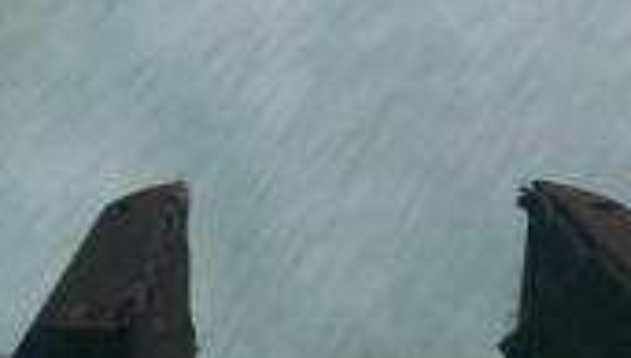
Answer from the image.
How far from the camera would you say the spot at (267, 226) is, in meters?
0.165 m
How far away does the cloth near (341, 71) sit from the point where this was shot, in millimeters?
190 mm
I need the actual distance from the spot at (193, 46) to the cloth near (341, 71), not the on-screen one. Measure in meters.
0.038 m
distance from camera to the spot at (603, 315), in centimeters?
8.2 cm
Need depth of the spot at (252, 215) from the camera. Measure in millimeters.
167 mm
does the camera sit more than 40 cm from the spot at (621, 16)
no
